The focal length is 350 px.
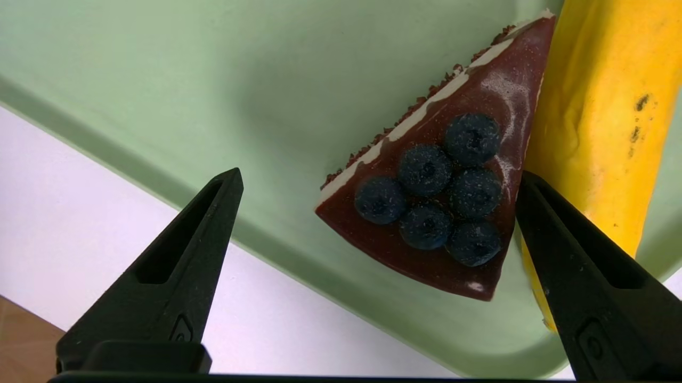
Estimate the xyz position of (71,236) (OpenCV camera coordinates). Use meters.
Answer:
(-0.158, 0.025, 0.199)

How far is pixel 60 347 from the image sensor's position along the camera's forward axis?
0.194ft

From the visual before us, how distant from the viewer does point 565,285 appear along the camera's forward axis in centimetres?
8.5

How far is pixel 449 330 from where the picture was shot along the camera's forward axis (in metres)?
0.173

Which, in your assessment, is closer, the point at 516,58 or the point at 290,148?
the point at 516,58

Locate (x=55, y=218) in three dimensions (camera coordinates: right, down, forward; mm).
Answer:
(-166, 14, 197)

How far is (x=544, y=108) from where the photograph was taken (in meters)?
0.116

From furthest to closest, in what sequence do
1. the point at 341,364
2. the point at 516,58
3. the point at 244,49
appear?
the point at 341,364, the point at 244,49, the point at 516,58

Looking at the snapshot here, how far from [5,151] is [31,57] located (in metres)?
0.059

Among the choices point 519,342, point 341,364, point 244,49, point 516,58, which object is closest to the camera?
point 516,58

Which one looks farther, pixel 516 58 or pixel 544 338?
pixel 544 338

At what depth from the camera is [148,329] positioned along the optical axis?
0.062 m

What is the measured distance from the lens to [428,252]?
11.4 cm

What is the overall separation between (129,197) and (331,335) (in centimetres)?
13.2

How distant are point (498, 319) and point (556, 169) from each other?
0.089 meters

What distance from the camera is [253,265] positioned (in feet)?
0.602

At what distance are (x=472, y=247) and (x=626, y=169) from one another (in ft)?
0.169

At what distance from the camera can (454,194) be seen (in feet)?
0.337

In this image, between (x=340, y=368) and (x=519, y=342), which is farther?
(x=340, y=368)

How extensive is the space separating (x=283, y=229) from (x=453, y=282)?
0.288 ft

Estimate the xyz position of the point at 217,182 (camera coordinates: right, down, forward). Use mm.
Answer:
(-39, -3, 106)

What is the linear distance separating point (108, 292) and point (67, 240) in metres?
0.174

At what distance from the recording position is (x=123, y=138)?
17.2 centimetres
